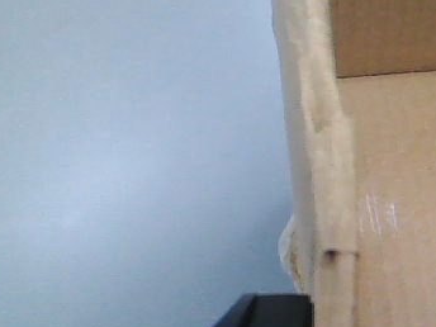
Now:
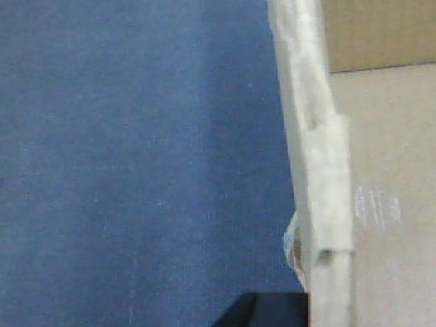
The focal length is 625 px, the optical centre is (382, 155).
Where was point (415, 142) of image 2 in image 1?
[412, 149]
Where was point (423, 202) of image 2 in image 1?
[421, 208]
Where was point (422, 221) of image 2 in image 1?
[419, 227]
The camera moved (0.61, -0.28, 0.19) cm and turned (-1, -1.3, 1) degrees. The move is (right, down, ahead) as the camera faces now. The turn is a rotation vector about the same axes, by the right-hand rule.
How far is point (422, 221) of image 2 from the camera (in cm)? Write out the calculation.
Same point in image 1: (419, 227)
Lens distortion: small
With the camera's turn undone = (419, 227) rotated by (1, 1.3, -1) degrees = (434, 215)
Disparity in x = 434 - 422 = 12 px
Pixels from centre = 434 - 382 = 52 px
Depth = (focal length * move right - pixels from centre * move ahead) / disparity = (625 * 0.61 - 52 * 0.19) / 12 = (381.25 - 9.88) / 12 = 371.37 / 12 = 30.9 cm
